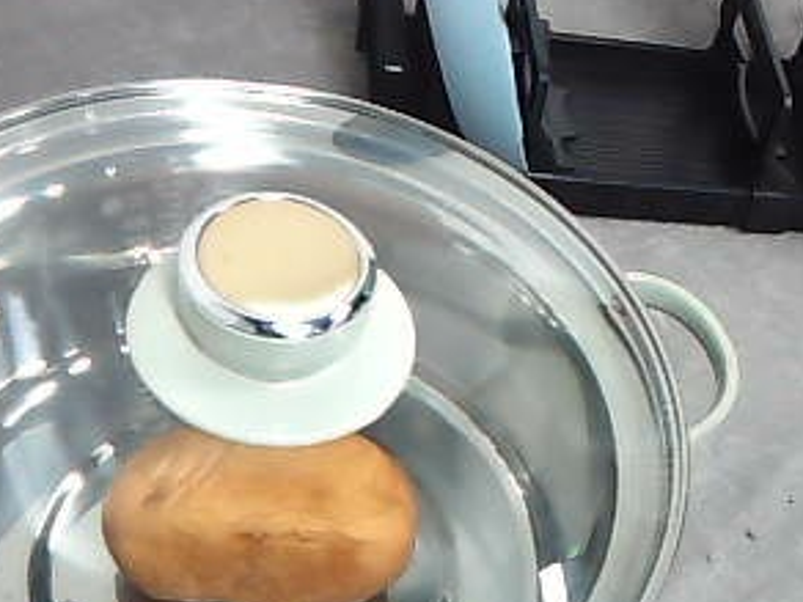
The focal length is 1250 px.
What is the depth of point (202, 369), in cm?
30.3
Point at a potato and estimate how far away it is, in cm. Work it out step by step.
Position in the image: (257, 529)
Edge pixels: (103, 514), (416, 530)
Size in the image = sqrt((416 - 103)**2 + (530 - 514)**2) = 313 px
Actual size ~ 9.3 cm
Distance from the camera = focal length * actual size / size in the image = 1250 * 9.3 / 313 = 37.1 cm
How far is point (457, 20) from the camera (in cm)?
48.0
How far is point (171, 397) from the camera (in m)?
0.303
